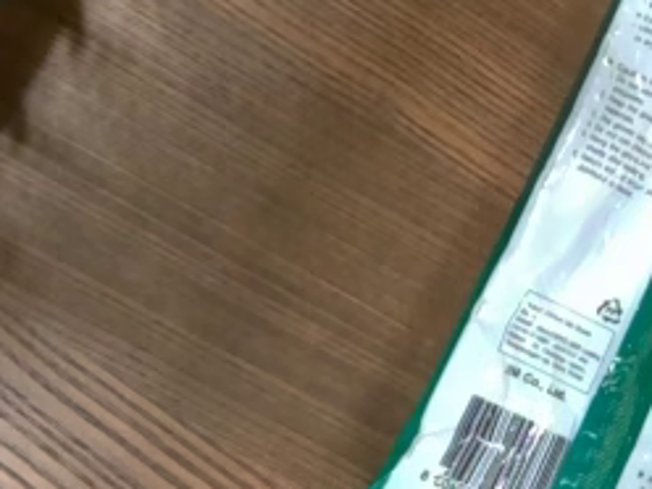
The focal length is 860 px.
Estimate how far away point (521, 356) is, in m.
0.273
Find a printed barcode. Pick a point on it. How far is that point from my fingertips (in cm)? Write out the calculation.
Where the fingertips would meet: at (390, 454), depth ~ 9.5 cm
Printed barcode: at (503, 456), depth ~ 27.0 cm
Ahead = object depth - fingertip depth = 27.0 - 9.5 = 17.5 cm
Right of the fingertips ~ 3.4 cm
Down from the fingertips ~ 6.3 cm
Distance = sqrt(ahead**2 + right**2 + down**2) = sqrt(17.5**2 + 3.4**2 + 6.3**2) = 18.9 cm
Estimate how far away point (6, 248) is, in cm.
28.3
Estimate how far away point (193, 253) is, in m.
0.286
